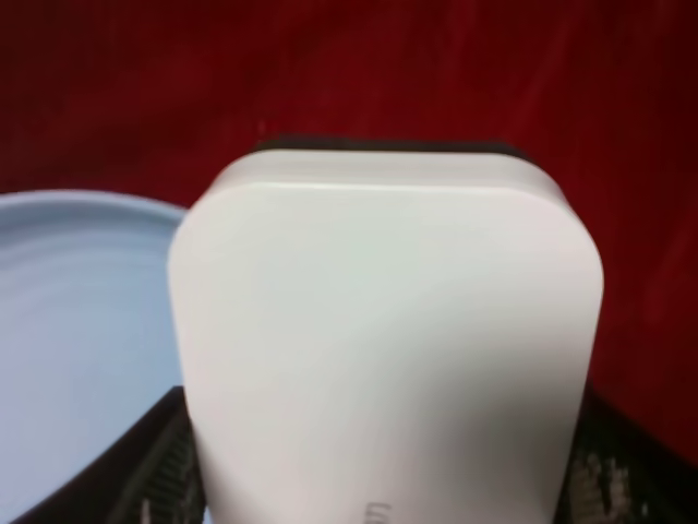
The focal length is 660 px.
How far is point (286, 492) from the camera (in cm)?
11.1
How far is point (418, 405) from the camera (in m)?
0.10
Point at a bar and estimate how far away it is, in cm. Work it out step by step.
Position in the image: (382, 337)
Edge pixels: (177, 335), (594, 335)
Apparent size = 594 − 177 = 417 px
Physical size ≈ 6.0 cm
Distance from the camera = focal length × physical size / apparent size = 660 × 6.0 / 417 = 9.5 cm
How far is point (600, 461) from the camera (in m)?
0.10
